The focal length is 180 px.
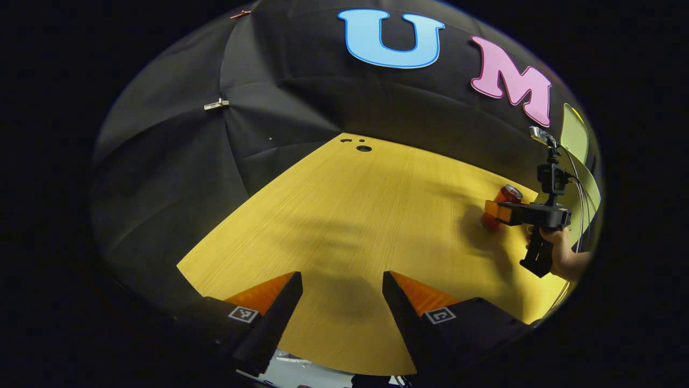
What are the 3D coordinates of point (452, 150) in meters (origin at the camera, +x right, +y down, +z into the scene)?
(0.407, -0.211, 0.566)

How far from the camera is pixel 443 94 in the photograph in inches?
15.62

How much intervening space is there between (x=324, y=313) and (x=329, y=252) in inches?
4.52

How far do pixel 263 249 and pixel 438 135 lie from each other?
0.661 meters

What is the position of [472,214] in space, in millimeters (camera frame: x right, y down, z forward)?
(312, 44, 354)

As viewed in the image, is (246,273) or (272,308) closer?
(272,308)

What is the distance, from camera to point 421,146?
622 millimetres

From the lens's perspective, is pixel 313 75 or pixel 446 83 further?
pixel 313 75

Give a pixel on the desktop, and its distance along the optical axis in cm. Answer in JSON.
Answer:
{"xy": [344, 215], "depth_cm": 34.1}

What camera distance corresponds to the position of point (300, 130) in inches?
26.53

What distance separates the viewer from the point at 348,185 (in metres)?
0.428

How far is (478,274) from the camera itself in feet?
0.723

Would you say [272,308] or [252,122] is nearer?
[272,308]

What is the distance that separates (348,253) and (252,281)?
6.37 inches

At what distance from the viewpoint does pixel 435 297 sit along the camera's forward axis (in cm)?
9.1

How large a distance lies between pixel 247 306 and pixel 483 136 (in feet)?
2.411

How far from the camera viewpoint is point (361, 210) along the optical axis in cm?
35.6

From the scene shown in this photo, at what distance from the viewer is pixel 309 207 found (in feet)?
1.167

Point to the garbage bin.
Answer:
[575, 141]
